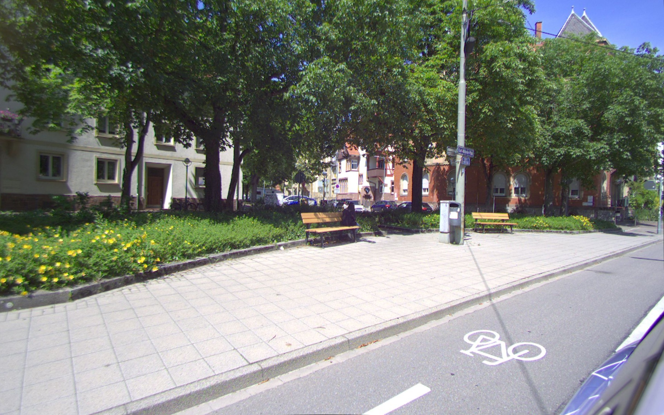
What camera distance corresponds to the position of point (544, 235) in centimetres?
1448

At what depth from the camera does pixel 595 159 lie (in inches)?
730

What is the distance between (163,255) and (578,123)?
20.9 metres

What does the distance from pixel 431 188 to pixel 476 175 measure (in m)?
4.59

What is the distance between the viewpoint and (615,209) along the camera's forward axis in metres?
32.4

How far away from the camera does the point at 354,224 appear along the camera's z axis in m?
9.92

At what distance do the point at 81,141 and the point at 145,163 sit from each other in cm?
412

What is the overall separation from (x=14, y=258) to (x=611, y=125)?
28513 millimetres

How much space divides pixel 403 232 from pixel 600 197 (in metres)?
30.8

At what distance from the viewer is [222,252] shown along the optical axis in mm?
6751

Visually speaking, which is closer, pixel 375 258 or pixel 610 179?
pixel 375 258

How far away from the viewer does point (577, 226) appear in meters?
16.8

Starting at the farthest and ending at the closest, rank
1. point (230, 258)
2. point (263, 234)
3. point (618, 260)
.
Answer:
1. point (618, 260)
2. point (263, 234)
3. point (230, 258)

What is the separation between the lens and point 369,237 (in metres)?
11.0

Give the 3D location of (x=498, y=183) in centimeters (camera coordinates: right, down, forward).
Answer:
(1783, -199, 3586)

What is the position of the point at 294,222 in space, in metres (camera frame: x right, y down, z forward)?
(-0.96, 0.55, 10.02)

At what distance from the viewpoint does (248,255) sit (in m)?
7.19

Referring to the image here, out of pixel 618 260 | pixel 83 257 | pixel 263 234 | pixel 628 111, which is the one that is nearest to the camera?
pixel 83 257

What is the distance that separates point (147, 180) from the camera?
25730mm

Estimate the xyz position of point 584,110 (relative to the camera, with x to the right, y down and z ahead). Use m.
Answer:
(14.56, -5.07, 19.42)

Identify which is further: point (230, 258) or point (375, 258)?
point (375, 258)

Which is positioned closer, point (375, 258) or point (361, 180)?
point (375, 258)

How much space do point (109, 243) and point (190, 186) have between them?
2378 cm
